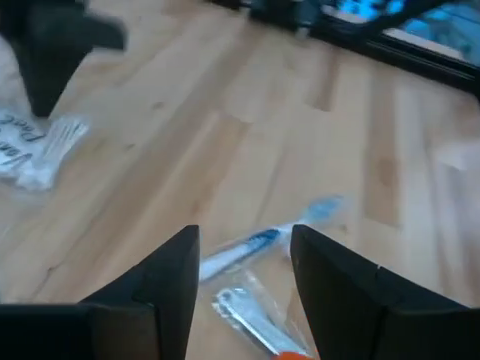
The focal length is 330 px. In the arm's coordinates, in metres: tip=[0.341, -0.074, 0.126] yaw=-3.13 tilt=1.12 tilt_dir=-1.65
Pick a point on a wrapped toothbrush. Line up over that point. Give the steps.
Wrapped toothbrush: at (264, 245)
Spot straight below the gripper: below the picture
Offset right in the picture ≈ 0.050 m
Offset up in the picture ≈ 0.087 m
Picture right, in the arm's axes = (cos(yaw), sin(yaw)) = (cos(-3.13), sin(-3.13)) = (-1.000, -0.012)
Picture up, in the arm's axes = (-sin(yaw), cos(yaw)) = (0.012, -1.000)
Move = offset right × picture right + offset up × picture up = 0.050 × (-1.000, -0.012) + 0.087 × (0.012, -1.000) = (-0.049, -0.088) m
Target = tip + move = (0.341, -0.074) + (-0.049, -0.088) = (0.292, -0.162) m
Distance to move = √((-0.049)² + (-0.088)²) = 0.101 m
Lined up already (within 0.02 m)? 0.101 ≥ 0.02, so no
